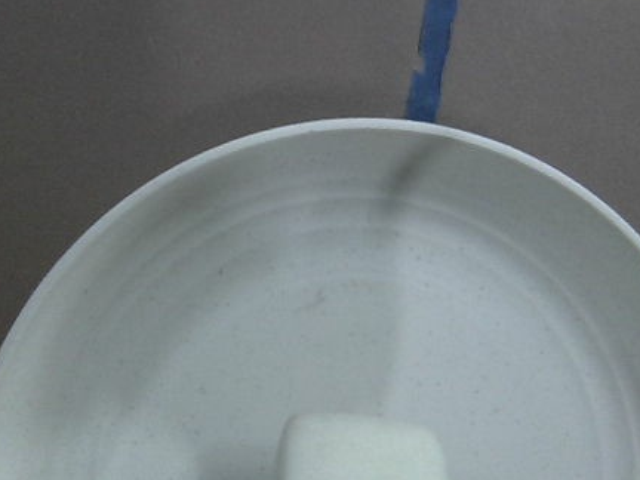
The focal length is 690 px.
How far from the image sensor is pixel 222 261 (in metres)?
0.192

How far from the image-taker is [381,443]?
0.154 metres

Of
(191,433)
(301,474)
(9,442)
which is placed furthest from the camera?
(191,433)

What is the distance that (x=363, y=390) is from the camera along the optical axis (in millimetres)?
199

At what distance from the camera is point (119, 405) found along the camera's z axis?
0.617 feet

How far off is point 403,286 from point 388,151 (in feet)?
0.135

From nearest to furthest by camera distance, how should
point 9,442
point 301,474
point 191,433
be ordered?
1. point 301,474
2. point 9,442
3. point 191,433

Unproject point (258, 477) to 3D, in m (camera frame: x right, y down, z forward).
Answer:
(-0.017, 0.066, 0.195)

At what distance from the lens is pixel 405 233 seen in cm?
19.8

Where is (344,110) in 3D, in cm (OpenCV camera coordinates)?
(0.7, -3.9, 20.4)

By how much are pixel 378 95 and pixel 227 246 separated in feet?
0.210

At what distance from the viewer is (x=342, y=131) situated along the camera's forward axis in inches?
6.94

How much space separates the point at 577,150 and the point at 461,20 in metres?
0.053

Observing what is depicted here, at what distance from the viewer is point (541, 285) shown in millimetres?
200

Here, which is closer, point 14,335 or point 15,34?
point 14,335

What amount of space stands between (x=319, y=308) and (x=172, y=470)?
0.196ft

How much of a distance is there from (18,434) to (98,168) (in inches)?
2.93

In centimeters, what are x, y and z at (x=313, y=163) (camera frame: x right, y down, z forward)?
(-0.2, -2.0, 18.3)

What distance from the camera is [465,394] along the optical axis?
0.661 ft

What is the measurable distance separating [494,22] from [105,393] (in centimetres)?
15.6

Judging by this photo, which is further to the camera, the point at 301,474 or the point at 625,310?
the point at 625,310

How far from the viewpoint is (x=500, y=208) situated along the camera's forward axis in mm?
192

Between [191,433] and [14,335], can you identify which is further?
[191,433]
